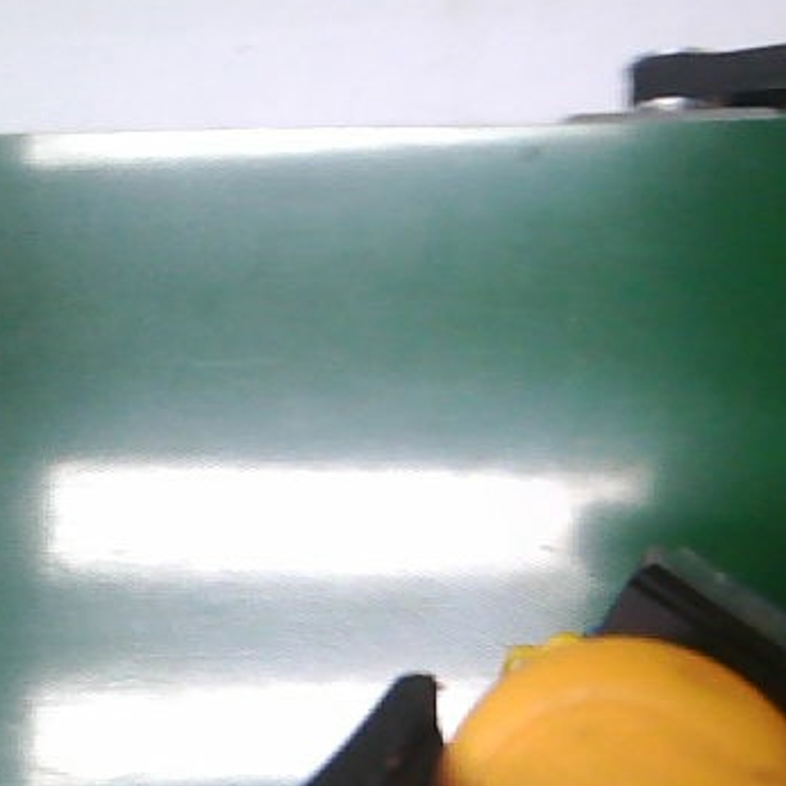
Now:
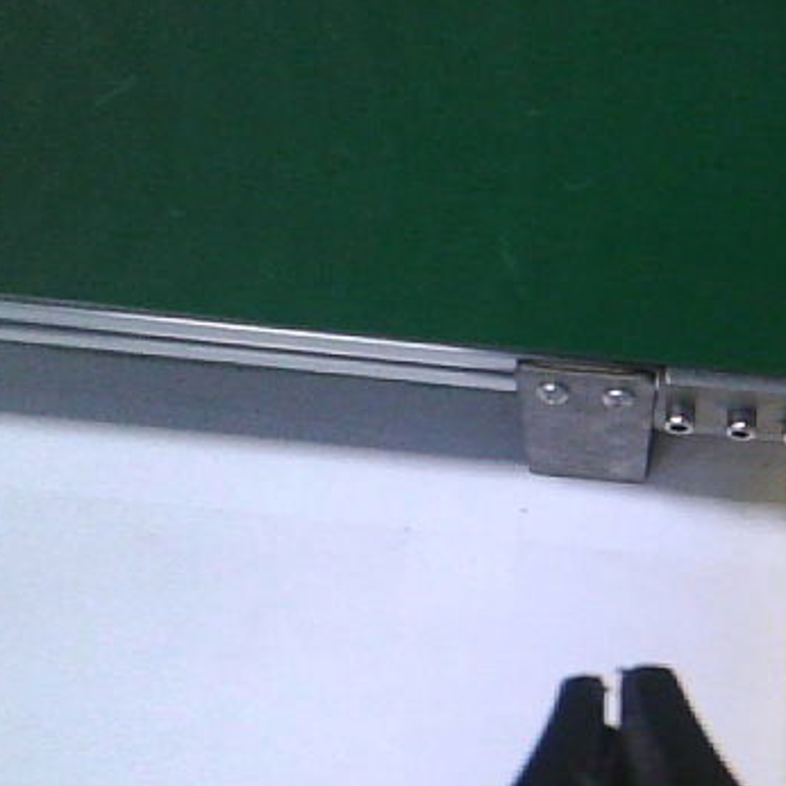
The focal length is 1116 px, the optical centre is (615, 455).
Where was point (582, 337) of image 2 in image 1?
hidden
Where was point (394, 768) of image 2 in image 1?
out of view
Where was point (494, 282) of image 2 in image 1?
hidden
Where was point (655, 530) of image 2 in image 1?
out of view
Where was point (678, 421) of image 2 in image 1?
out of view
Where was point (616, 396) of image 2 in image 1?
out of view
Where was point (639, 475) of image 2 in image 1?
hidden
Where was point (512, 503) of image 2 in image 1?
out of view
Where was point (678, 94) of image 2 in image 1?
out of view
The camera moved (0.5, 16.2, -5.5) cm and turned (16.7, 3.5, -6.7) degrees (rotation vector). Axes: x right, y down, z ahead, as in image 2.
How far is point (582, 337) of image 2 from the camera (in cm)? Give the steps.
Match in image 1: hidden, so can't triangulate
Depth by eye ≈ 26.2 cm
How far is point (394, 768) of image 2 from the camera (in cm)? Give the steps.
Match in image 1: out of view, so can't triangulate
Depth by eye ≈ 29.2 cm
